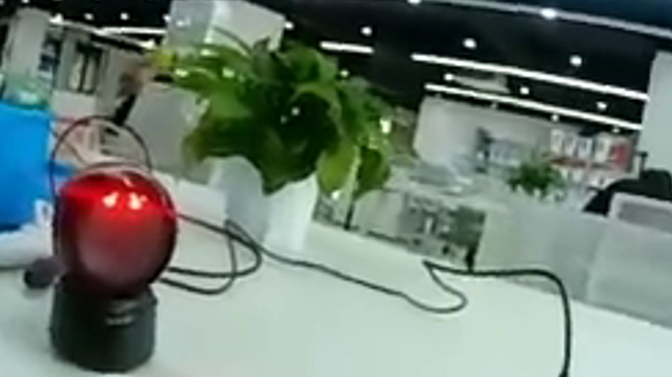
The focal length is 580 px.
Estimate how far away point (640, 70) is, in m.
5.090
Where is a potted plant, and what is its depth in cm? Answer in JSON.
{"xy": [296, 125], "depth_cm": 78.7}
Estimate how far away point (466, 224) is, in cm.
424.3
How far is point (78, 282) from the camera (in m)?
0.336
